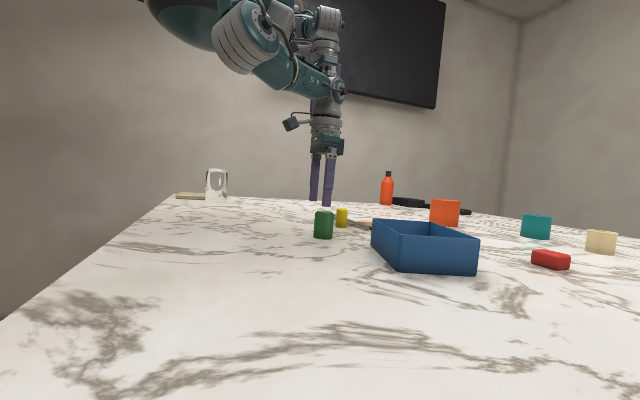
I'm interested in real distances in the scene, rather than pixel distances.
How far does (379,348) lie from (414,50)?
2.525 meters

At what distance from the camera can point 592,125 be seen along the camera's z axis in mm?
2265

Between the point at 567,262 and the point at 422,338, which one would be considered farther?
the point at 567,262

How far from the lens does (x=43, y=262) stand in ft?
5.547

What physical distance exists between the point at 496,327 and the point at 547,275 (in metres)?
0.295

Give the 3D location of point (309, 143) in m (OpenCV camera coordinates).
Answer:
(-0.078, -0.420, 2.189)

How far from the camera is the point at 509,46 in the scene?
280.2 cm

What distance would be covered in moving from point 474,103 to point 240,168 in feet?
7.197

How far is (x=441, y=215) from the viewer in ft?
3.389

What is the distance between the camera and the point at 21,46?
1567 millimetres

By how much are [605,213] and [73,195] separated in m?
3.560

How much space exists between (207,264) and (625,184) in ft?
9.330

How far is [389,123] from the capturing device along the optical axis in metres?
2.416

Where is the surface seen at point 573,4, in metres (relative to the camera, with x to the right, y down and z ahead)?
(2.083, -1.607, 2.422)

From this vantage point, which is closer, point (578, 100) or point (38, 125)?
point (38, 125)

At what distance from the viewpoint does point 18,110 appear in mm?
1588

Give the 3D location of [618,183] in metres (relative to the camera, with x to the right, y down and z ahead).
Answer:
(2.133, -0.118, 2.106)

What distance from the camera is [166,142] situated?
1854mm

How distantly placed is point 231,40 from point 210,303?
13.79 inches

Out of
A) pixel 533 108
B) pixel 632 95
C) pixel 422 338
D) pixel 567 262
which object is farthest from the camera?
pixel 533 108

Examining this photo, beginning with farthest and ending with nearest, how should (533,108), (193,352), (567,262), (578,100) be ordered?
(533,108)
(578,100)
(567,262)
(193,352)

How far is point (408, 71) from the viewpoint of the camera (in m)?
2.299

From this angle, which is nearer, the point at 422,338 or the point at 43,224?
the point at 422,338
